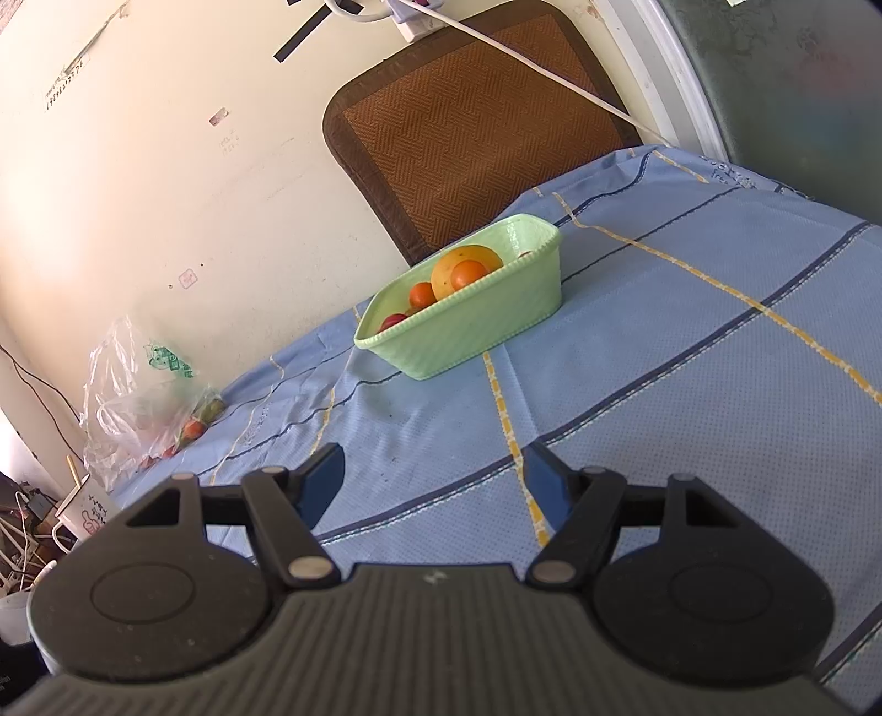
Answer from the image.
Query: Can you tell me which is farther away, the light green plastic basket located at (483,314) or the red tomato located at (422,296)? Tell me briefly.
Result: It would be the red tomato.
